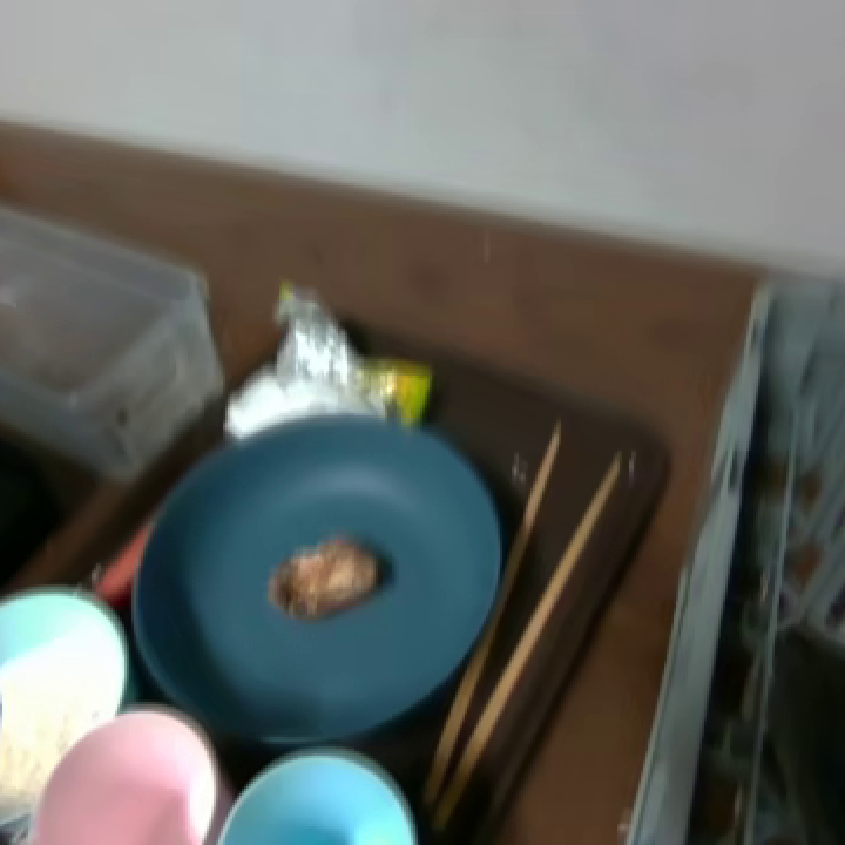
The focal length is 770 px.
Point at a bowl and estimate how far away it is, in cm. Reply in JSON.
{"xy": [322, 799], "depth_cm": 30.8}
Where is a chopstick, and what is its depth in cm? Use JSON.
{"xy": [609, 482], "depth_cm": 47.4}
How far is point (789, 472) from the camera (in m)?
0.446
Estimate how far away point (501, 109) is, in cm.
61.4
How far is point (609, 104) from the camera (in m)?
0.567
